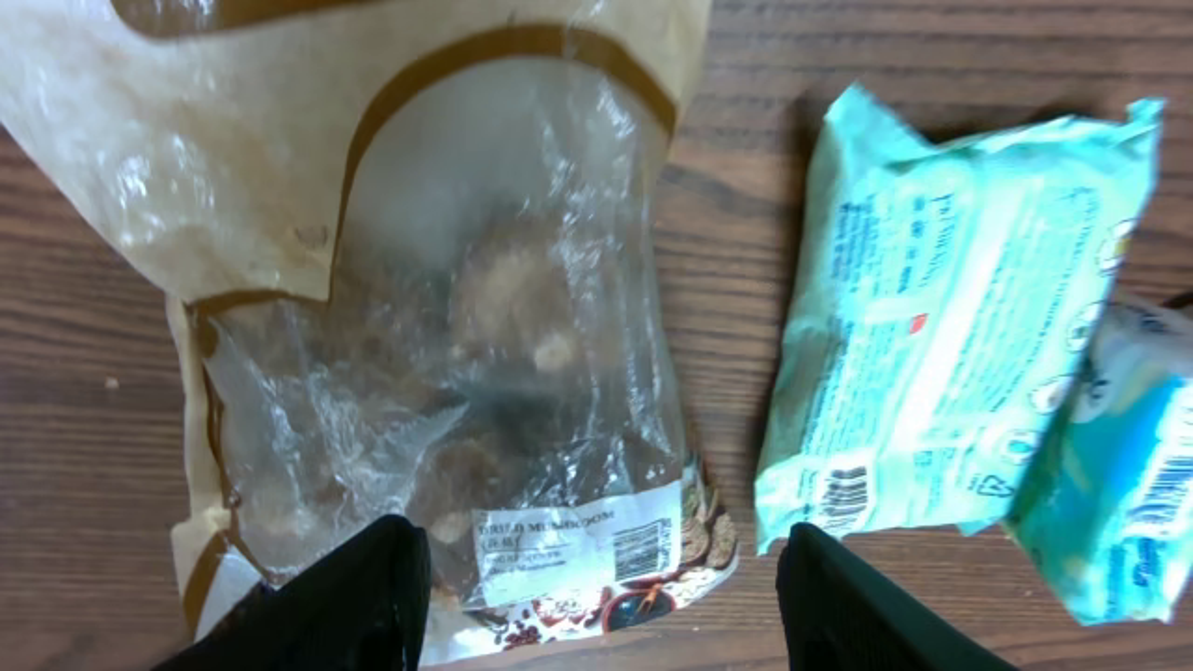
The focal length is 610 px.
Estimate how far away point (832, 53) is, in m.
0.133
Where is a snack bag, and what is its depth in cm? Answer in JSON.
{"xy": [966, 232], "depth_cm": 12.4}
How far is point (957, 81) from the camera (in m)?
0.138
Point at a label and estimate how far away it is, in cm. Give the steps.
Pixel: (606, 541)
Opposite edges: (477, 560), (680, 530)
Size in pixels = √((680 - 477)² + (560 - 530)²) = 205 px
Physical size ≈ 4.8 cm
Depth = focal length · physical size / size in pixels = 610 · 4.8 / 205 = 14.3 cm
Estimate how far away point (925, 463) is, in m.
0.163
